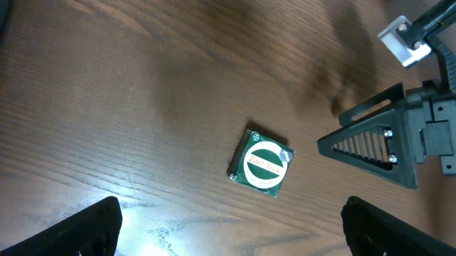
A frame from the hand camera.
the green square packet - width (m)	0.07
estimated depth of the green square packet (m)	0.27
